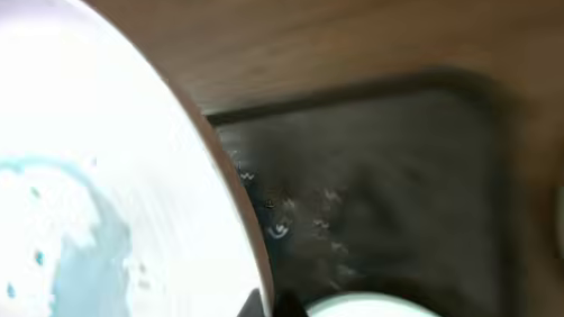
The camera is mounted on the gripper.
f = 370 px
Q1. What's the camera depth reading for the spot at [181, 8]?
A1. About 40.8 centimetres

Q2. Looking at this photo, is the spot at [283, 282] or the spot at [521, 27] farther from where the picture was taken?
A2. The spot at [283, 282]

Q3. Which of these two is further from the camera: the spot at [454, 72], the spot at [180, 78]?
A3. The spot at [180, 78]

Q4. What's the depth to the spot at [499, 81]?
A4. About 26.6 centimetres

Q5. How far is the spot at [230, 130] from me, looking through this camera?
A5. About 36.1 centimetres

